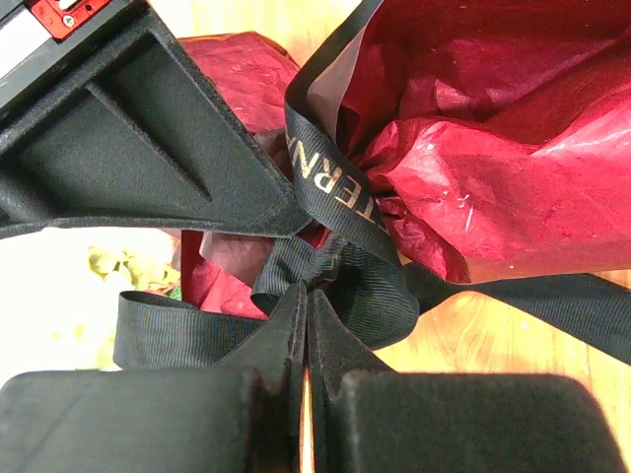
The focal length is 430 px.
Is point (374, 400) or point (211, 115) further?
point (211, 115)

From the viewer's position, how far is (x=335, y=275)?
0.505 ft

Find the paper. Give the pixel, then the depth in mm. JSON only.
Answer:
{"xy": [525, 148], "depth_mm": 94}

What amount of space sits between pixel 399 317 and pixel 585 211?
78 millimetres

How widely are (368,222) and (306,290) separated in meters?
0.03

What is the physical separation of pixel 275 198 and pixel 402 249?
5.5 cm

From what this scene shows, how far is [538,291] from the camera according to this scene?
166 millimetres

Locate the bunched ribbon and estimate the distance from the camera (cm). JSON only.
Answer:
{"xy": [338, 187], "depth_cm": 13.3}

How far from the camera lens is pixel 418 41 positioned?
0.14 m

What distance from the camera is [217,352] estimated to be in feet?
0.48

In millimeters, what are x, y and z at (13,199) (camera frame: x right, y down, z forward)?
(-79, -10, 109)

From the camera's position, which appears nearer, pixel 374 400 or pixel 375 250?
pixel 374 400

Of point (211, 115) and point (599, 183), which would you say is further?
point (211, 115)

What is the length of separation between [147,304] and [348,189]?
81 millimetres

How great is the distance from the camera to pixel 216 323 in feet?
0.48

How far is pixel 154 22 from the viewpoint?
10.1 centimetres

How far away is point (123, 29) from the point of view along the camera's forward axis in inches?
3.94

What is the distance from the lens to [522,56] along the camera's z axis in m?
0.14

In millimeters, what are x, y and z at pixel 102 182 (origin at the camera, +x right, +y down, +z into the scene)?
(-62, -15, 122)
